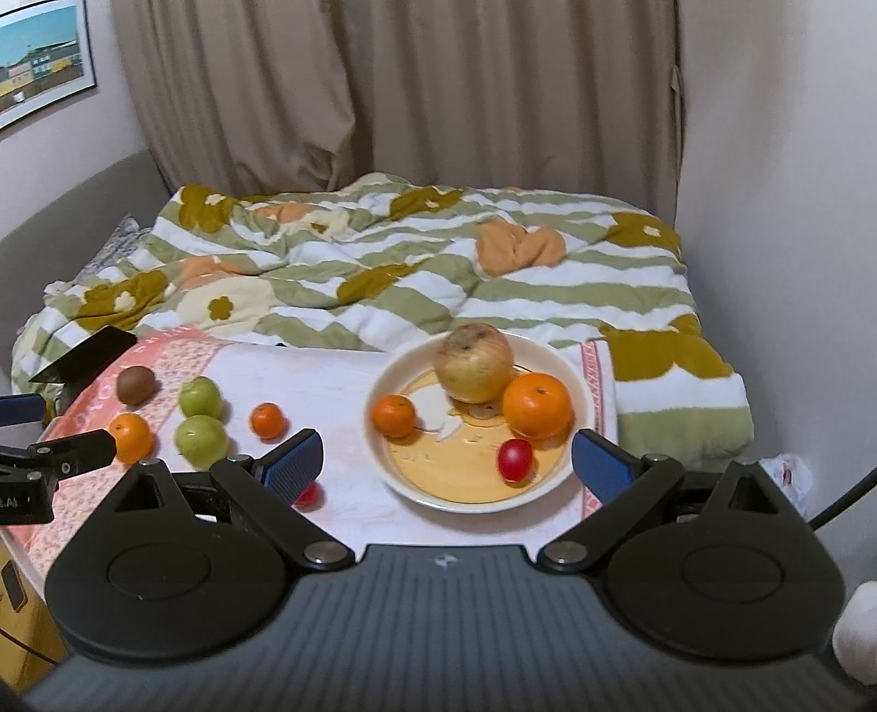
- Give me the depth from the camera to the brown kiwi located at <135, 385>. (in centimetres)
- 40.3 centimetres
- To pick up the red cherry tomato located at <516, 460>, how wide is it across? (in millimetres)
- 30 millimetres
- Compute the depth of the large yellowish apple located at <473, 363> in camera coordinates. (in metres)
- 0.337 metres
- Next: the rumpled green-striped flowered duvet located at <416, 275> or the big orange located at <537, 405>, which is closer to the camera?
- the big orange
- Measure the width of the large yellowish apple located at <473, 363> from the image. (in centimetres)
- 6.8 centimetres
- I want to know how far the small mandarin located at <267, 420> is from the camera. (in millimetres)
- 356 millimetres
